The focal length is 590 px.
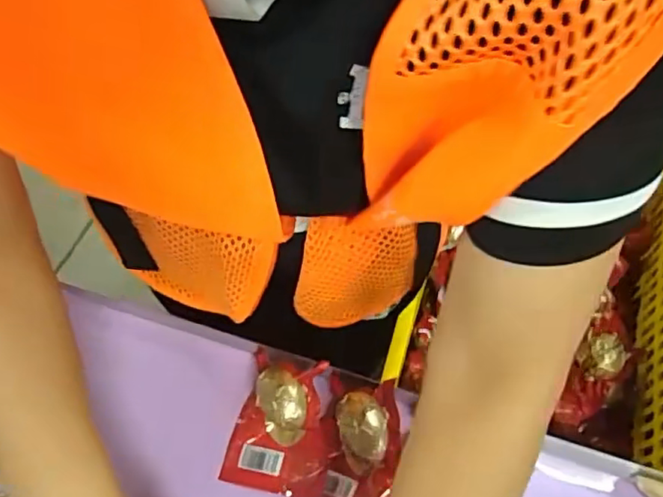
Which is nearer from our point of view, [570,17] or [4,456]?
[570,17]

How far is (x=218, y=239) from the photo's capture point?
0.434 m

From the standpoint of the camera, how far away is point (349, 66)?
0.762 ft

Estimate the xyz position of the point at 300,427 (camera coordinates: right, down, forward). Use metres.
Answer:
(-0.027, 0.154, 0.513)

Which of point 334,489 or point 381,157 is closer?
point 381,157

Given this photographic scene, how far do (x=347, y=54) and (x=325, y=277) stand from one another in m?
0.279

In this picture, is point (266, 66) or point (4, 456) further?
point (4, 456)

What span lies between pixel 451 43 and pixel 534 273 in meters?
0.118

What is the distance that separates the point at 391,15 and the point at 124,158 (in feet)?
0.464

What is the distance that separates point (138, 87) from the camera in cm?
24.7

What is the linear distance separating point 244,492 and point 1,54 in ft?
1.312

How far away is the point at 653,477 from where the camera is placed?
1.621ft

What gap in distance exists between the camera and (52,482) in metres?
0.338

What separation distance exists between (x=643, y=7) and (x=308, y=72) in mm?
121

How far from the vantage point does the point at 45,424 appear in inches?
13.15

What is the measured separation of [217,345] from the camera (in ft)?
1.834

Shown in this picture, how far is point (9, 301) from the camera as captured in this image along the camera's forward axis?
0.313 meters

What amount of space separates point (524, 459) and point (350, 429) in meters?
0.214

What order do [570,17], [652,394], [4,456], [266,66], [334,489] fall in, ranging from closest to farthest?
[570,17], [266,66], [4,456], [334,489], [652,394]

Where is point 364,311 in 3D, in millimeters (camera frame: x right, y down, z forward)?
(32, 61, 568)

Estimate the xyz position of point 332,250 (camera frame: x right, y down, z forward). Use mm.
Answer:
(1, 2, 460)

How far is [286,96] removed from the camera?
0.842ft

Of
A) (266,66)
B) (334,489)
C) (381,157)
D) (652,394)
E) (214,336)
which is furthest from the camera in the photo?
(652,394)
